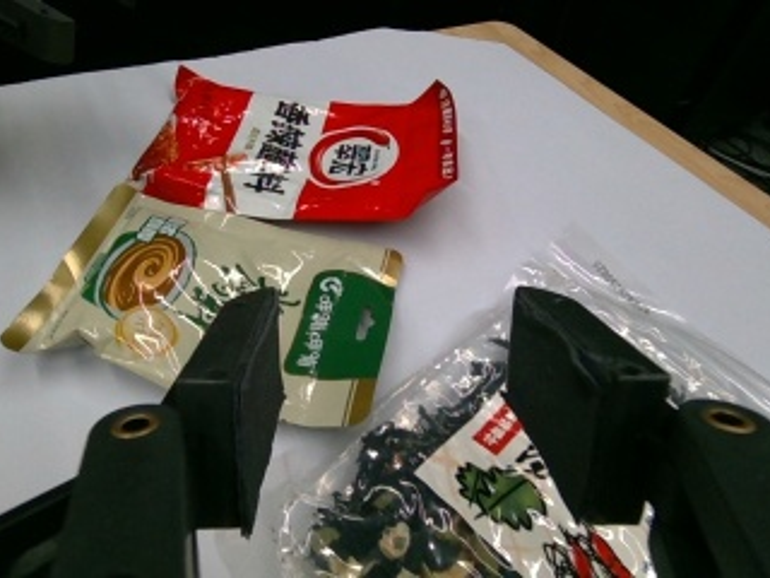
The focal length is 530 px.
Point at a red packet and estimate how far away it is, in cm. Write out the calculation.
Location: (256, 155)
Endpoints: (154, 137), (455, 157)
Apparent size = sqrt((455 - 154)^2 + (157 - 137)^2) = 302 px
Physical size: about 20.0 cm
Depth = focal length * physical size / apparent size = 530 * 20.0 / 302 = 35.1 cm
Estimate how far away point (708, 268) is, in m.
0.346
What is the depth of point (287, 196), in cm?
33.8
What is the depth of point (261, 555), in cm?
21.0
